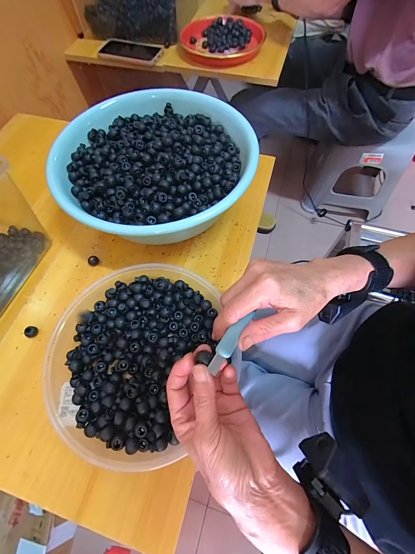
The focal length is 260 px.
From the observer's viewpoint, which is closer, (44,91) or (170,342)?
(170,342)

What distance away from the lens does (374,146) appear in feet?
2.618

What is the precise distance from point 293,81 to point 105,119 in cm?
84.5

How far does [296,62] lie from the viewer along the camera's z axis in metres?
0.878

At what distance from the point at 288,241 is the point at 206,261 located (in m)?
0.718

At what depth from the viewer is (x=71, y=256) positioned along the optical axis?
0.413 meters

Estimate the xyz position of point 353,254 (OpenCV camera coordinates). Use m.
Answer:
(0.165, -0.026, 0.288)

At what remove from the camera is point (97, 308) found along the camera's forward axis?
13.73 inches

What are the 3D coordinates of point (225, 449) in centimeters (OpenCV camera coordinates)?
(1.4, 13.0, 19.2)

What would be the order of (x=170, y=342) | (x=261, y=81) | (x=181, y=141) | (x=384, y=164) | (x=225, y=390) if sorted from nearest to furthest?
(x=225, y=390)
(x=170, y=342)
(x=181, y=141)
(x=261, y=81)
(x=384, y=164)

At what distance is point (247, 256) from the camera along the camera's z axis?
0.402 m

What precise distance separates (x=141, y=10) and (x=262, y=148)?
639mm

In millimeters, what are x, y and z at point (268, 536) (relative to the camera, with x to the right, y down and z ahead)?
(44, 188, 185)

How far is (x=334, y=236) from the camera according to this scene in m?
1.011

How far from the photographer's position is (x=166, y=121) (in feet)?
1.417

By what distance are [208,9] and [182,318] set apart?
1086 mm

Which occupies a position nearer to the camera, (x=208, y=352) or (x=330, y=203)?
(x=208, y=352)

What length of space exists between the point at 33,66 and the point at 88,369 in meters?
0.762

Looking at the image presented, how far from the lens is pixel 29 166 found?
1.791 feet

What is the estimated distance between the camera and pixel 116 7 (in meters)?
0.711

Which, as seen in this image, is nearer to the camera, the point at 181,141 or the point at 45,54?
the point at 181,141

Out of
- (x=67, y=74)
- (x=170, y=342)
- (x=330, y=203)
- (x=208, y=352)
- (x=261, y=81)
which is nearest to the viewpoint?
(x=208, y=352)

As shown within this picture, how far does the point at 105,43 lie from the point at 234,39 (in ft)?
1.137
